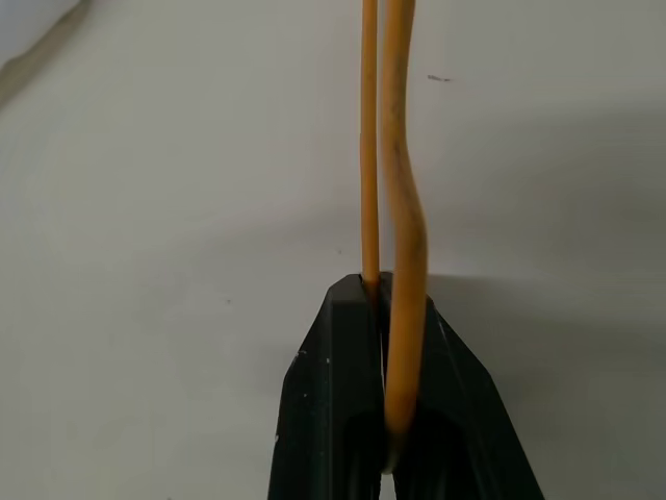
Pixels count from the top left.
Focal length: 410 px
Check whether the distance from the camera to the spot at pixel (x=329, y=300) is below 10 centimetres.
yep
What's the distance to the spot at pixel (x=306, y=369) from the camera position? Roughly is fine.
Seen from the camera, the spot at pixel (x=306, y=369) lies at a depth of 7 centimetres.
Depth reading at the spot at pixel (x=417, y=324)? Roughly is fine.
As far as I can tell, the spot at pixel (x=417, y=324) is 7 centimetres from the camera.
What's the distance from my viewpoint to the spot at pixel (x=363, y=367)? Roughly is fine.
The spot at pixel (x=363, y=367) sits 6 centimetres from the camera.
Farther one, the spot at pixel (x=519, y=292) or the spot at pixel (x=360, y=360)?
Out of the spot at pixel (x=519, y=292) and the spot at pixel (x=360, y=360), the one further from the camera is the spot at pixel (x=519, y=292).
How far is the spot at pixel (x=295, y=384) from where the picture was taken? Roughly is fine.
The camera sees the spot at pixel (x=295, y=384) at a depth of 6 centimetres.
